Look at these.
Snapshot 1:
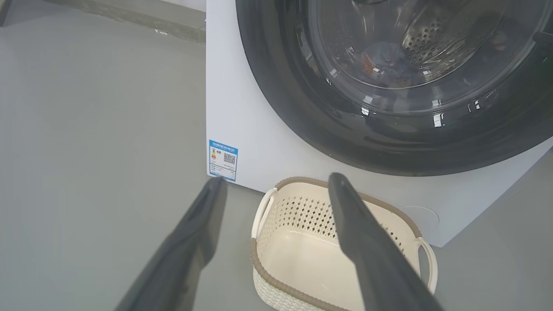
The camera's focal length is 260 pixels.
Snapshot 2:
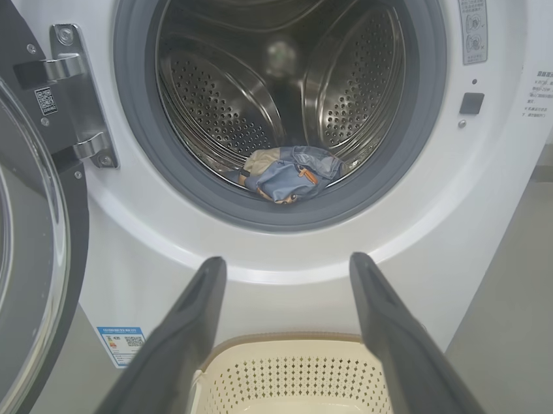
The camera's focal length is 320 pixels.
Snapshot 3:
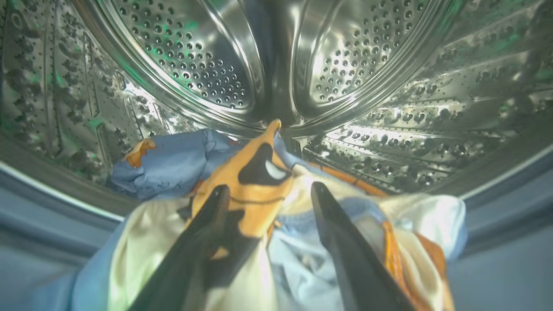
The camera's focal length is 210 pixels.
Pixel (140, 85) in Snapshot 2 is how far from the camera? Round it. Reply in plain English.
Maybe 13 inches.
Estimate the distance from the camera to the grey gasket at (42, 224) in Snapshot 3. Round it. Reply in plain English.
Its depth is about 4 inches.
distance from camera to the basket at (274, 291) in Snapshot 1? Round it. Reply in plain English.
Maybe 16 inches.
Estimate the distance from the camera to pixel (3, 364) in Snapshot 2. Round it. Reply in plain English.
Around 8 inches.
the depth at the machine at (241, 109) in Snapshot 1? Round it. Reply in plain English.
About 20 inches.
